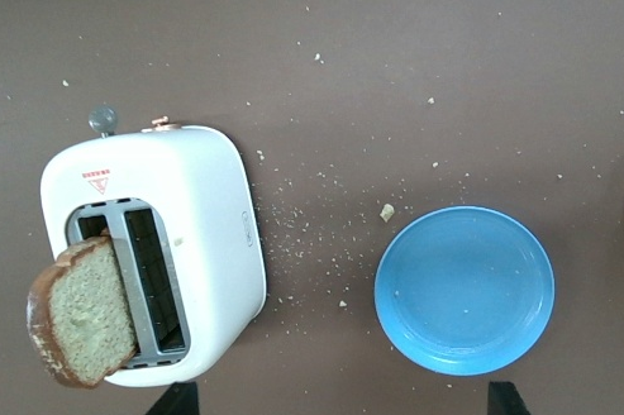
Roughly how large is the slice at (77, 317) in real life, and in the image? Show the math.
True span ≈ 10.8 cm
Edge pixels: (61, 253), (96, 385)
Span in the image = √((96 - 61)² + (385 - 253)²) = 137 px
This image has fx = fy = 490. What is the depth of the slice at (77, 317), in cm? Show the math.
Distance = focal length · true span / span in the image = 490 · 10.8 / 137 = 38.6 cm
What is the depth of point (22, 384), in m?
0.626
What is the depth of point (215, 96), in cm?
54.1
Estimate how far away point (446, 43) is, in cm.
51.6
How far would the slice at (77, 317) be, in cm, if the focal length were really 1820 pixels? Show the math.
Distance = focal length · true span / span in the image = 1820 · 10.8 / 137 = 143.5 cm
